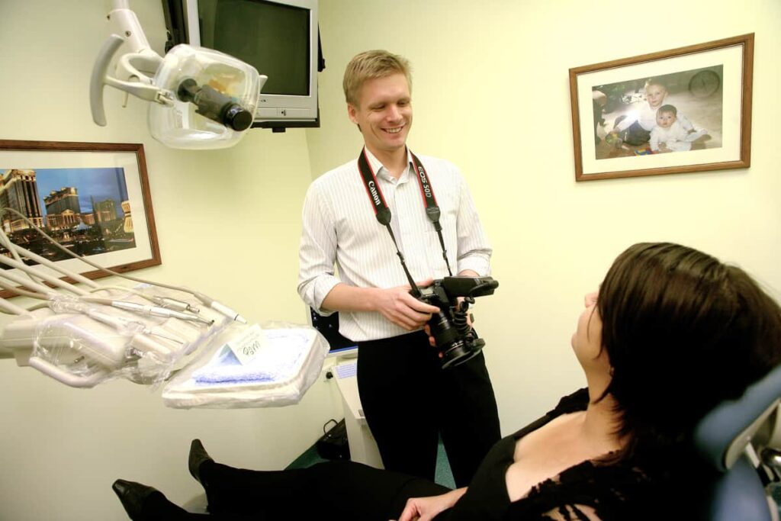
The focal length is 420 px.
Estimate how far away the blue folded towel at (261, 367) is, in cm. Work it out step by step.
Edge pixels: (195, 372), (299, 366)
True size: about 22.0 cm
Apparent size = sqrt((299 - 195)^2 + (372 - 366)^2) = 104 px
Depth = focal length * true size / apparent size = 420 * 22.0 / 104 = 88.8 cm
